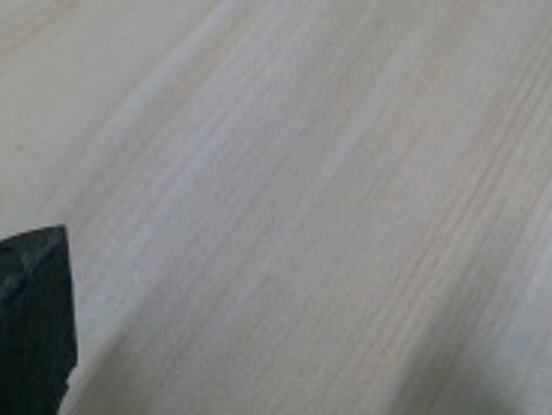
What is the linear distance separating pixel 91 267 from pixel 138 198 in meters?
0.02

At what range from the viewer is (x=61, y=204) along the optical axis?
12.7 cm

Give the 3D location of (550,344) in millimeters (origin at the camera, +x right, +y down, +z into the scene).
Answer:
(51, 26, 120)

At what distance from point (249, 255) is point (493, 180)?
5.3cm

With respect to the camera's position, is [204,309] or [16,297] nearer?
[16,297]

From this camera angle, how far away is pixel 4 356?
7.2 centimetres

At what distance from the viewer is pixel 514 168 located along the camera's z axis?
0.14m

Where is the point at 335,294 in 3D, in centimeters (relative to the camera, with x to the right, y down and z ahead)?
(1.1, 1.6, 12.2)

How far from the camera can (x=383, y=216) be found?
0.13 m

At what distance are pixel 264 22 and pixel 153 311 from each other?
0.238 ft

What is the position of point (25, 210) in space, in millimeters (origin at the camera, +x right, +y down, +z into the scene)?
(-49, 1, 126)

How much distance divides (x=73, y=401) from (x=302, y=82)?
0.264 feet

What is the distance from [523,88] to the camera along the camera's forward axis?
5.74 inches

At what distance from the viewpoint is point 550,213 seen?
13.2cm

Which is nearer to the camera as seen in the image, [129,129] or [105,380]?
[105,380]

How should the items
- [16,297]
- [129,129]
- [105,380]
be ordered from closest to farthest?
[16,297] → [105,380] → [129,129]

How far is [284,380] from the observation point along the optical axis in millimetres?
114

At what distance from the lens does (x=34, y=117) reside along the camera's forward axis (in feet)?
0.44

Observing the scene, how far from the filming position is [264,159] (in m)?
0.13

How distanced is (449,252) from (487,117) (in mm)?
34

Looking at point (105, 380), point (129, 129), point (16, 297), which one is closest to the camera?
point (16, 297)

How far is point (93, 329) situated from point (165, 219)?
0.03m

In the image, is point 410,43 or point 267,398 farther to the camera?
point 410,43
